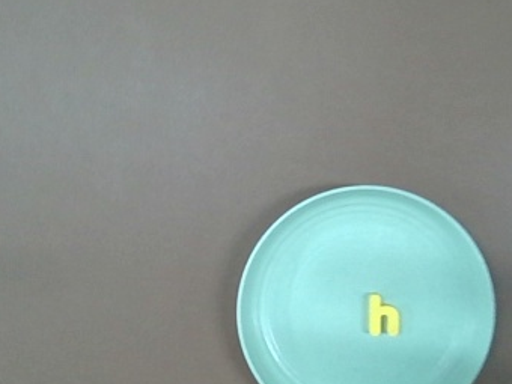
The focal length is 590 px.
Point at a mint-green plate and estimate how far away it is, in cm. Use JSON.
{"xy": [366, 297], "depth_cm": 47.4}
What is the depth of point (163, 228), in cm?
48.2
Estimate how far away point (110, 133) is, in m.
0.477
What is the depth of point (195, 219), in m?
0.480
